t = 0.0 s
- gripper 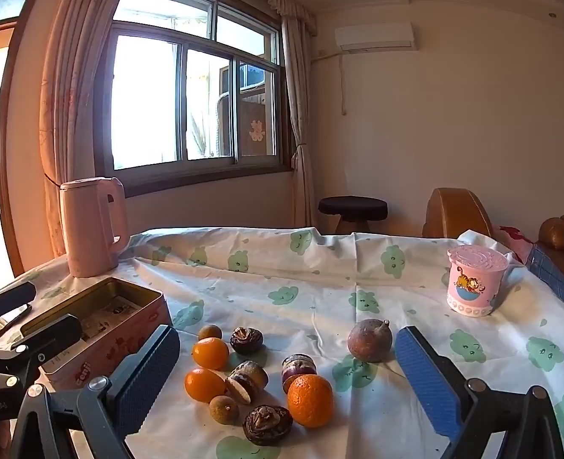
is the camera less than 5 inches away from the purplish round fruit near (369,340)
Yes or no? No.
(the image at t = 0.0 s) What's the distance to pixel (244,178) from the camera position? ~78.0 inches.
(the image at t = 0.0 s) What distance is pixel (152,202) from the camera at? ~52.8 inches.
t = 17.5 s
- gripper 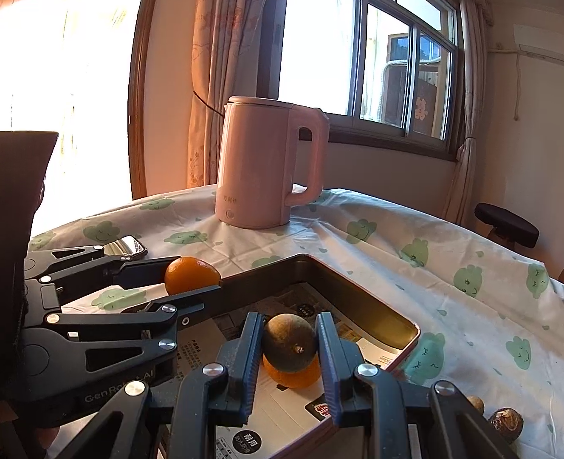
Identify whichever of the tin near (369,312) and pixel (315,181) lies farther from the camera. Pixel (315,181).
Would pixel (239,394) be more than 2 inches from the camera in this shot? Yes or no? Yes.
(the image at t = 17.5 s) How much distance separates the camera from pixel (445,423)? ~1.7 inches.
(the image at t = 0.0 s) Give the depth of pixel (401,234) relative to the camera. ~92.4 inches.
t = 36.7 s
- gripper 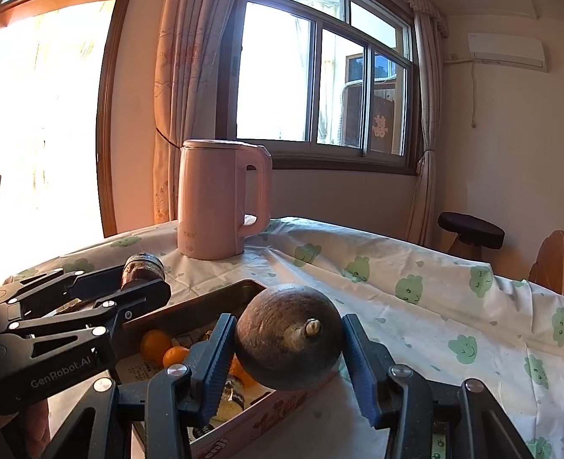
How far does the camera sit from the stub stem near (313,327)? ~3.5 inches.
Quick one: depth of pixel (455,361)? ~8.9 inches.
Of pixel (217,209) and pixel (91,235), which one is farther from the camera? Pixel (91,235).
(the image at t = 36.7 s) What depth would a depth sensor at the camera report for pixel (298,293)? ~4.1 inches.
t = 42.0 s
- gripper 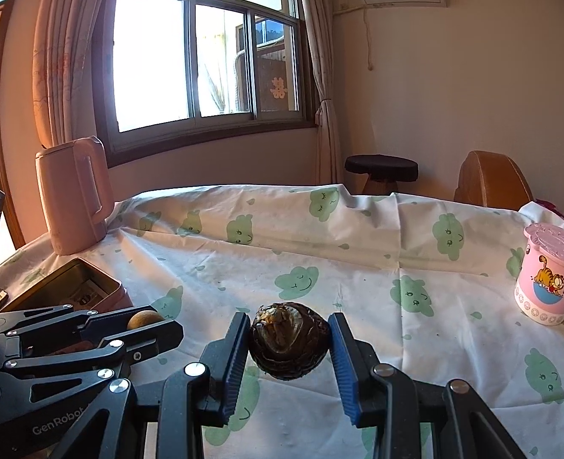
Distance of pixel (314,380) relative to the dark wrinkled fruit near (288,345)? ~3.6 inches.
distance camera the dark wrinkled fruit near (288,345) ~3.9 inches.
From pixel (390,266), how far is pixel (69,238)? ~21.7 inches.
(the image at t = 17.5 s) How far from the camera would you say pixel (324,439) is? ~4.9 inches.
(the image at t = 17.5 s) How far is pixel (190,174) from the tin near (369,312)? ~37.3 inches.
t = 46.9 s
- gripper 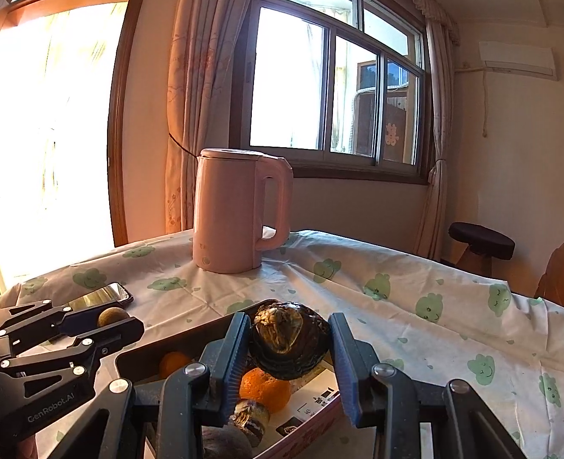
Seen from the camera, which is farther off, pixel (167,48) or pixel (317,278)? Pixel (167,48).
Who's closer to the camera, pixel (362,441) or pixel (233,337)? Pixel (233,337).
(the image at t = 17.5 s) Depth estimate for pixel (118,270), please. ~5.7 inches.
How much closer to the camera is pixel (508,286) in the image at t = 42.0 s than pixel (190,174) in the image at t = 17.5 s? 30.5 inches.
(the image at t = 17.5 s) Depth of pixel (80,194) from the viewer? ~34.4 inches.
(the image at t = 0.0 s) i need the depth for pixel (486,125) ~65.0 inches.
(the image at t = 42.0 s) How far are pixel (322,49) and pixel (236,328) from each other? ~93.6 inches.
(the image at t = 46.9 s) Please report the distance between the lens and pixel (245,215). ~17.6 inches.
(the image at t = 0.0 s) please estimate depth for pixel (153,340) ~3.5 inches.
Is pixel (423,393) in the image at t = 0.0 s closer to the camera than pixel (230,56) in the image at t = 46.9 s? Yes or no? Yes.
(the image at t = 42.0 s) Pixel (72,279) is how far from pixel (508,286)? ~22.3 inches.
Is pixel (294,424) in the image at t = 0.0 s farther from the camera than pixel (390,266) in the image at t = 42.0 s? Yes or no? No.
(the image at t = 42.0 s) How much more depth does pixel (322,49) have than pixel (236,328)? ~68.1 inches.
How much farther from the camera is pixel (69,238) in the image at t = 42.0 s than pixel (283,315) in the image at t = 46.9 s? 11.0 inches.
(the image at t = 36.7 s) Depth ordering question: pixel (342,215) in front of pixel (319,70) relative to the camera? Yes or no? No.
